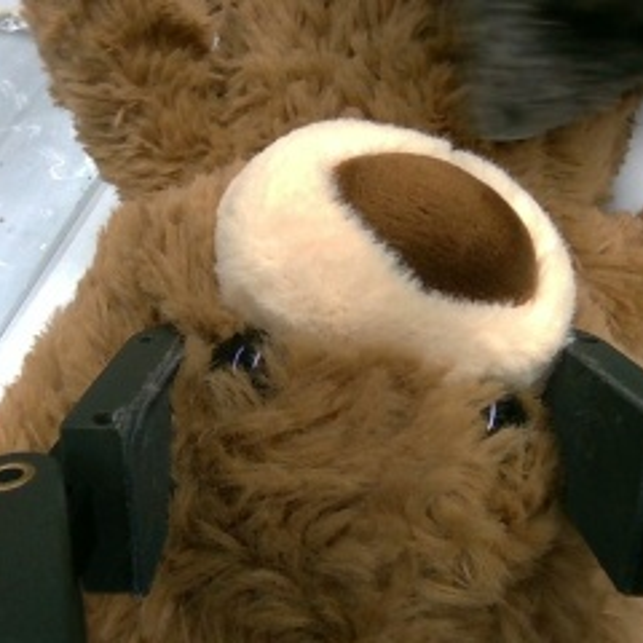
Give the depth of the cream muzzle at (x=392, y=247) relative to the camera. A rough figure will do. 3 inches
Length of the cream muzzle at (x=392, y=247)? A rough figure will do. 2 inches
